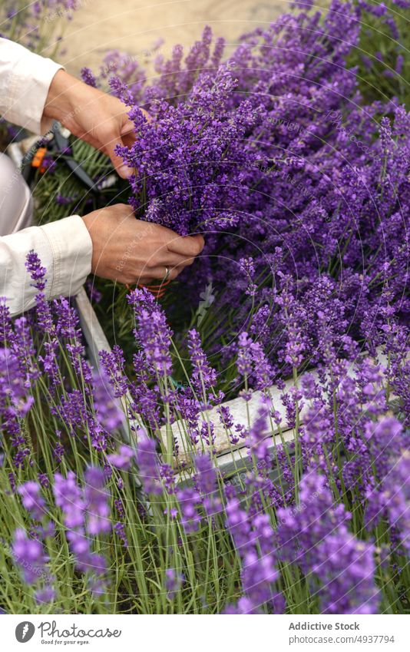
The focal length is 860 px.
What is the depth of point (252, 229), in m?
1.103
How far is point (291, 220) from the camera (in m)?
1.091
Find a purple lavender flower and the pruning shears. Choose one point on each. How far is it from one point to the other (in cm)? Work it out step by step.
Purple lavender flower: at (97, 502), depth ≈ 75.0 cm
Pruning shears: at (57, 149), depth ≈ 128.9 cm
Offset in the image plane ≈ 43.8 cm
Depth offset = 128.9 - 75.0 = 53.9 cm
Straight-line distance = √(offset in the image plane² + depth offset²) = √(43.8² + 53.9²) = 69.5 cm
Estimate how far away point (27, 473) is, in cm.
96.7
